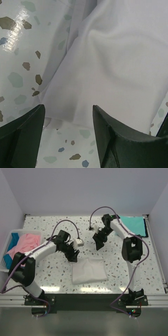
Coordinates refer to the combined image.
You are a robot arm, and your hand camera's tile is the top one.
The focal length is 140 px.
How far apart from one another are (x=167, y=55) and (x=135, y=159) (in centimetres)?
18.6

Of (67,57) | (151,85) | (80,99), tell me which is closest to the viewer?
(67,57)

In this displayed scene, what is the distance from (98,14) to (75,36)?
58 millimetres

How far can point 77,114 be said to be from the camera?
18.1 cm

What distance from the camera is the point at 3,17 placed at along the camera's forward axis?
0.484ft

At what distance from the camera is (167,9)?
0.206m

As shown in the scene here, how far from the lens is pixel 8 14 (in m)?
0.149

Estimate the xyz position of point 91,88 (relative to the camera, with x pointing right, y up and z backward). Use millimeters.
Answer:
(9, -6, -176)

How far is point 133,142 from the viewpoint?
0.159 ft

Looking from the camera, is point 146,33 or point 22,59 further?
point 146,33

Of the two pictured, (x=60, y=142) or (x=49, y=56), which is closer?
(x=49, y=56)

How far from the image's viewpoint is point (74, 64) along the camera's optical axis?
15.1cm

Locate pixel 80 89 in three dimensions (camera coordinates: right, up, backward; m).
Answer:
(-0.004, -0.007, -0.171)

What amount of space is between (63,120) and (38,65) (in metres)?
0.080

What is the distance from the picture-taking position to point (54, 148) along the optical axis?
0.204 m

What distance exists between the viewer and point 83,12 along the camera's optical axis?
18.2 centimetres

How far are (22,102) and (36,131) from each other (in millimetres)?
75
